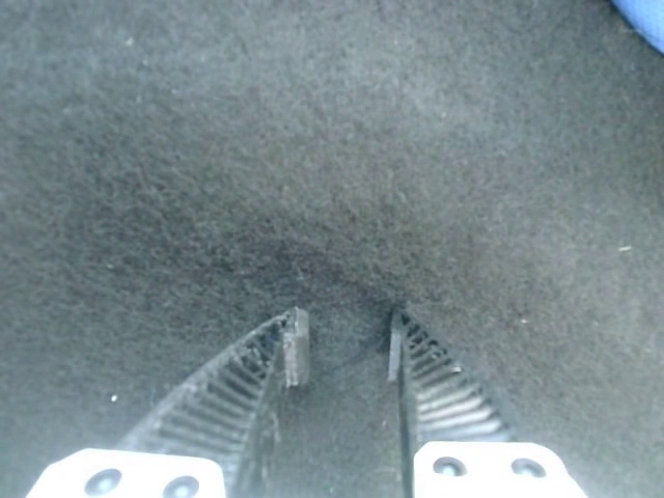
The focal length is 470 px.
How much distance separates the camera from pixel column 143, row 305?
125 millimeters.
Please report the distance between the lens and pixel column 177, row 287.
125 millimeters.
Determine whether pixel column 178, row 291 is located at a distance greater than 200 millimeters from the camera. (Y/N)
N.
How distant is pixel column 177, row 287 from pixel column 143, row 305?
10 millimeters.
